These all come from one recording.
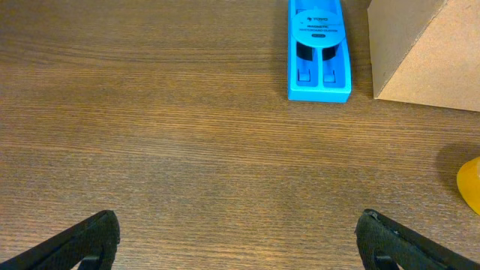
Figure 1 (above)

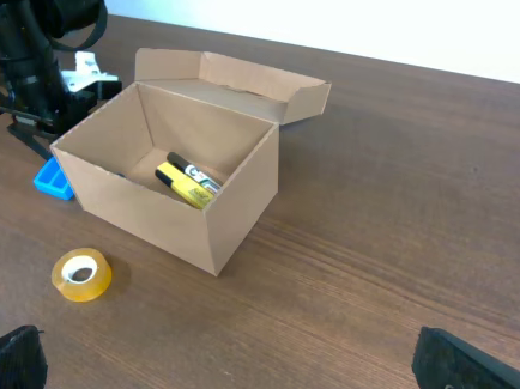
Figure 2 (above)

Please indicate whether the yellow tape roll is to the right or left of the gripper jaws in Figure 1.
right
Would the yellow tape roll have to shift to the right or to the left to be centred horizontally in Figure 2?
right
